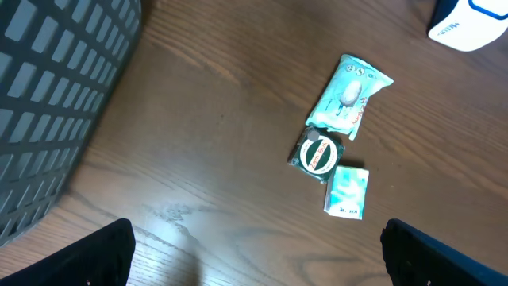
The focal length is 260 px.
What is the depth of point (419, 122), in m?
0.424
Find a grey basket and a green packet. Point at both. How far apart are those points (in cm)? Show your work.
Grey basket: pixel (69, 38), depth ≈ 21.2 cm
Green packet: pixel (344, 202), depth ≈ 37.6 cm
Gap across the image ≈ 33.4 cm
Depth gap = 37.6 - 21.2 = 16.4 cm
Total distance = √(gap across the image² + depth gap²) = √(33.4² + 16.4²) = 37.2 cm
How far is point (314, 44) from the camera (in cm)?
40.5
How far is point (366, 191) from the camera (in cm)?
38.1
